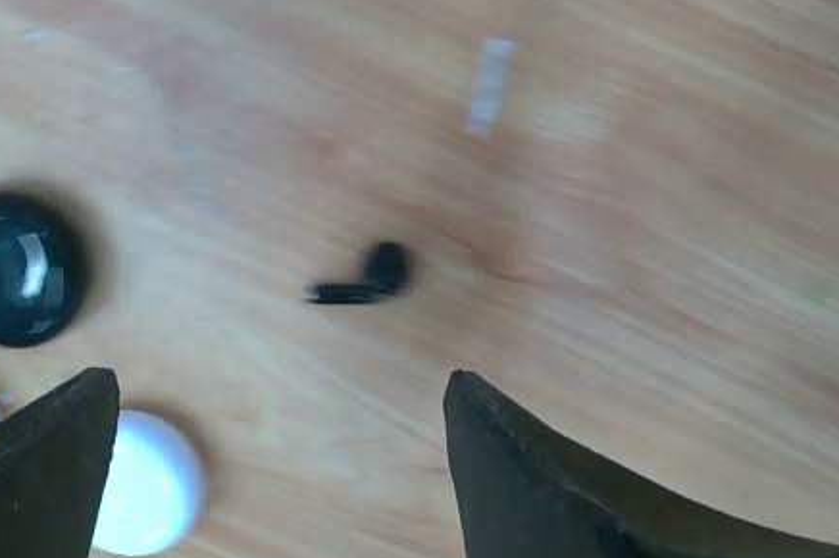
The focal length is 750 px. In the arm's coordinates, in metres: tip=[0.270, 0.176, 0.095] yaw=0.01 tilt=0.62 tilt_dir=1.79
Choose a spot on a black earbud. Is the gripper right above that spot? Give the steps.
Black earbud: at (387, 268)
Going straight down, the gripper lands at: (329, 291)
Error right in the picture ≈ 0.018 m
Error up in the picture ≈ 0.009 m
Picture right, in the arm's axes = (cos(yaw), sin(yaw)) = (cos(0.01), sin(0.01)) = (1.000, 0.010)
Picture up, in the arm's axes = (-sin(yaw), cos(yaw)) = (-0.010, 1.000)
Move = error right × picture right + error up × picture up = 0.018 × (1.000, 0.010) + 0.009 × (-0.010, 1.000) = (0.018, 0.009) m
Target = tip + move = (0.270, 0.176) + (0.018, 0.009) = (0.288, 0.185) m
Distance to move = √(0.018² + 0.009²) = 0.02012 m
Lined up (within 0.02 m)? 0.02012 ≥ 0.02, so no
